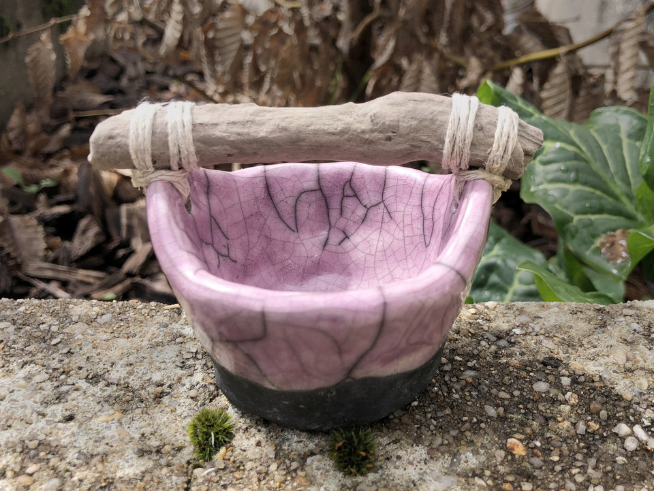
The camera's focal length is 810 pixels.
1. How far from the camera would you say point 412,208 is? Roughly is fine. Don't use digits.
twenty-seven centimetres
2. How far from the camera would you say the driftwood handle at 317,133 is? Roughly is fine. Don't use digits.
twenty-four centimetres
3. How far from the camera would you say the black unglazed base at 328,398 is? Roughly is fine. Don't use digits.
twenty-two centimetres
